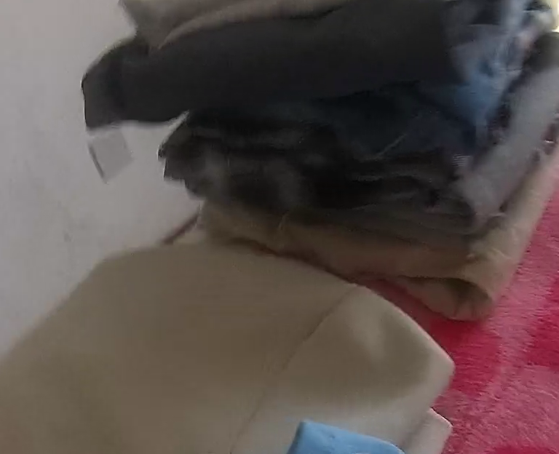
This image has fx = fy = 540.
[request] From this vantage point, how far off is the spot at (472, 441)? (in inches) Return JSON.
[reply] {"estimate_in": 8.7}
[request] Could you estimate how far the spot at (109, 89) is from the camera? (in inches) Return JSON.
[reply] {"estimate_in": 12.1}
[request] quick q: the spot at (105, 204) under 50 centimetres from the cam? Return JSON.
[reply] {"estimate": false}
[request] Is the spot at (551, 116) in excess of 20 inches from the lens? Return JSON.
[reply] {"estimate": false}
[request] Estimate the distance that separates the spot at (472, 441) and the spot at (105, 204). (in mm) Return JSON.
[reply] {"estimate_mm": 1025}
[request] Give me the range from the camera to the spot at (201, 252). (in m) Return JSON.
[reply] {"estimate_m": 0.282}
